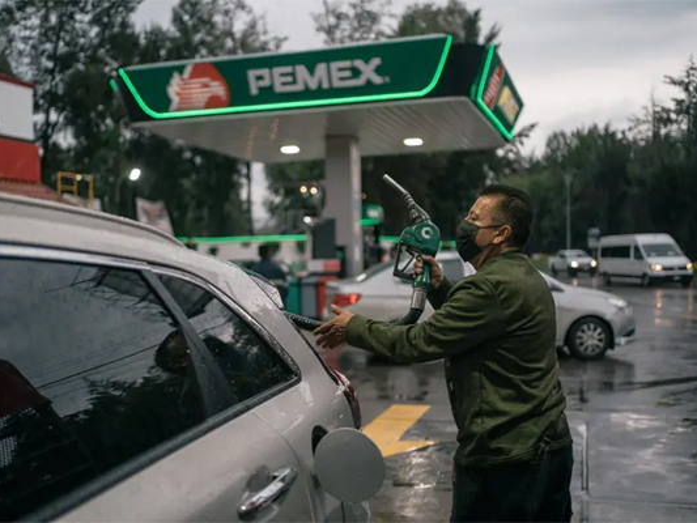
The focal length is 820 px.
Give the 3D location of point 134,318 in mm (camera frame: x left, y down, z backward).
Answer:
(528, 140, -2016)

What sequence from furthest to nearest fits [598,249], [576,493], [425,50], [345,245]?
[598,249], [345,245], [425,50], [576,493]

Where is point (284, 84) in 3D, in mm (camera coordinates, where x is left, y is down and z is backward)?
(1265, -3499, -16184)

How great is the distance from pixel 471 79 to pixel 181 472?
13.8 m

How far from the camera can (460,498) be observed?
293 cm

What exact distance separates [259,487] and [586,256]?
174 ft

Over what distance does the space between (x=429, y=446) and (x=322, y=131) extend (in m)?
13.1

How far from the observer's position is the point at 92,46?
40.0 metres

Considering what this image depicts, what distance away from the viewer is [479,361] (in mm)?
2866

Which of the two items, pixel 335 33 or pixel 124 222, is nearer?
pixel 124 222

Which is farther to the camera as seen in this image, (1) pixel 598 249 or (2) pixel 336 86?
(1) pixel 598 249

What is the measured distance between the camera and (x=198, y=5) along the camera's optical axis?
49.4 m

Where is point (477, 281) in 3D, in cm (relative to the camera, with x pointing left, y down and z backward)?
(-45, 7, -286)

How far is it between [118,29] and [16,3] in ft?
19.6

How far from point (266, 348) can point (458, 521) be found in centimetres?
105

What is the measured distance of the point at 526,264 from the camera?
9.76 ft

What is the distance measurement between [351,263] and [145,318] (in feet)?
57.8

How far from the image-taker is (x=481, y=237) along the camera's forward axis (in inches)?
120

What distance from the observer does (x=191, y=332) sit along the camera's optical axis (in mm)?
2151

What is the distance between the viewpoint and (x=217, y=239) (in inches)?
1392

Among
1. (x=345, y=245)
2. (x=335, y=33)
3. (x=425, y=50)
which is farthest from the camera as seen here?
(x=335, y=33)

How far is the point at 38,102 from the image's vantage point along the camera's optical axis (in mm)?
38902

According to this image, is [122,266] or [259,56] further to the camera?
[259,56]
